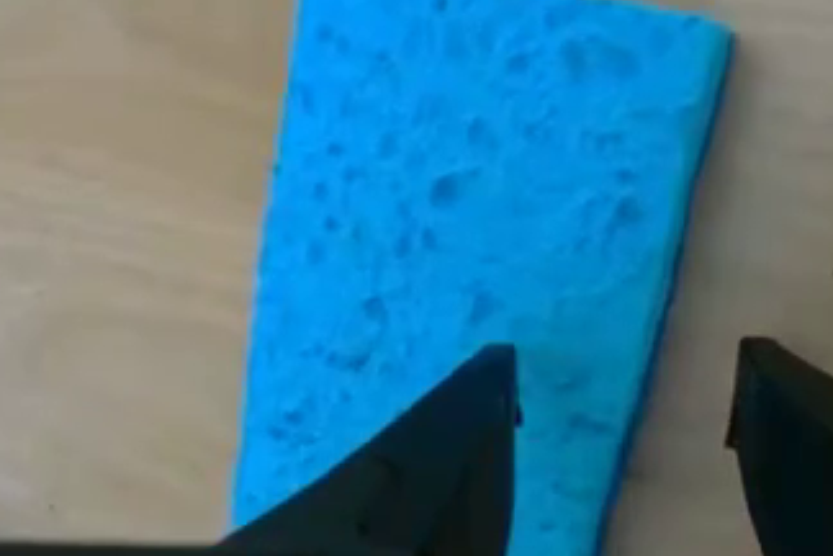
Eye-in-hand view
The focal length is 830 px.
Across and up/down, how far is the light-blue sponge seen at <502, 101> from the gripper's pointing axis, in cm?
left 1.6 cm, up 3.2 cm
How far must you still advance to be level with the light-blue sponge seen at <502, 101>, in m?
0.018 m
